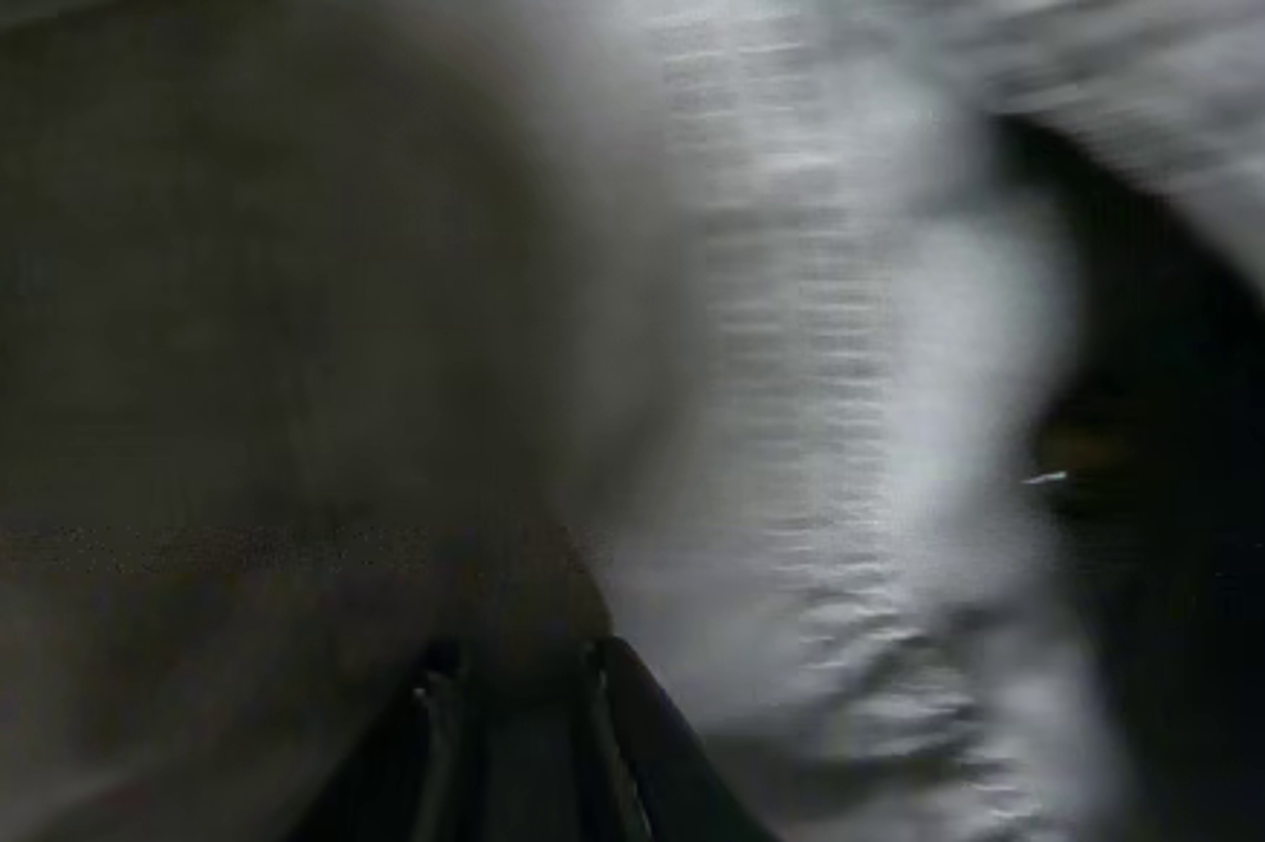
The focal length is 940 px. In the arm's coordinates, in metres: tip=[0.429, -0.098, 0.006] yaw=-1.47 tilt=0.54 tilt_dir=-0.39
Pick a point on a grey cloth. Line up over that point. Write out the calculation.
Grey cloth: pixel (325, 247)
Going straight down, the gripper lands at: (498, 663)
Offset right in the picture ≈ -0.020 m
Offset up in the picture ≈ 0.045 m
Picture right, in the arm's axes = (cos(yaw), sin(yaw)) = (cos(-1.47), sin(-1.47)) = (0.101, -0.995)
Picture up, in the arm's axes = (-sin(yaw), cos(yaw)) = (0.995, 0.101)
Move = offset right * picture right + offset up * picture up = -0.020 * (0.101, -0.995) + 0.045 * (0.995, 0.101) = (0.043, 0.024) m
New position = tip + move = (0.429, -0.098) + (0.043, 0.024) = (0.472, -0.074) m
Length of the move = sqrt(0.043^2 + 0.024^2) = 0.049 m
Lined up before moving (within 0.02 m)? 0.049 >= 0.02, so no
